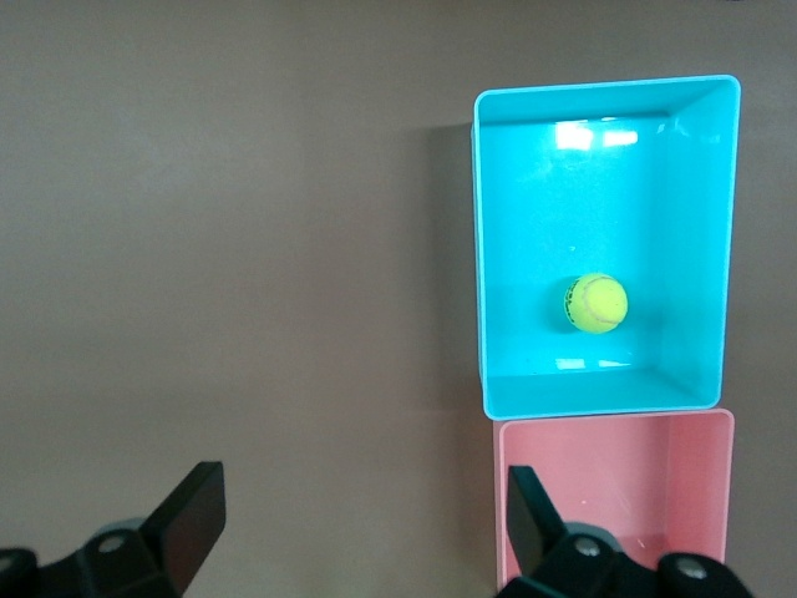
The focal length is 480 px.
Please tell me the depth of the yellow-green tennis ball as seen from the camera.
The range from the camera to the yellow-green tennis ball is 51.0 cm.
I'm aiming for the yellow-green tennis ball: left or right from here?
To line up with the yellow-green tennis ball, the gripper must shift right.
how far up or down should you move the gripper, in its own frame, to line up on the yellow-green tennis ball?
The gripper's vertical error to the yellow-green tennis ball, expressed in its own frame, is 1.8 cm up.
